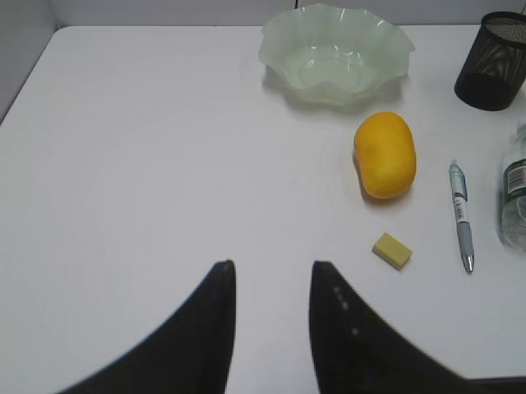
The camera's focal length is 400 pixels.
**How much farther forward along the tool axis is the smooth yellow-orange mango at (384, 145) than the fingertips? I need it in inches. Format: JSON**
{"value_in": 12.5}

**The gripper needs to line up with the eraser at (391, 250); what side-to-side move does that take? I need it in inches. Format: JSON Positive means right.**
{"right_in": 4.7}

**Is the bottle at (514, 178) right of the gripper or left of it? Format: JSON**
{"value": "right"}

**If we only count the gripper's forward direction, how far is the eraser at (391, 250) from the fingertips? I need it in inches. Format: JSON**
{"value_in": 9.6}

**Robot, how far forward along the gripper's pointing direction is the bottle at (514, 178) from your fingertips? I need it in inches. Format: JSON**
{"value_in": 11.5}

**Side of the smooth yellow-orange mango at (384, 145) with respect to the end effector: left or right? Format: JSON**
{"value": "right"}

